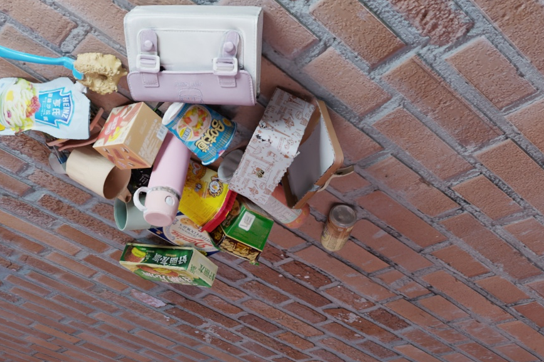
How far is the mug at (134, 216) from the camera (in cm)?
129.1
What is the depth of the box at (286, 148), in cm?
101.7
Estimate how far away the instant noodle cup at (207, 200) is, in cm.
119.7
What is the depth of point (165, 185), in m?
1.039
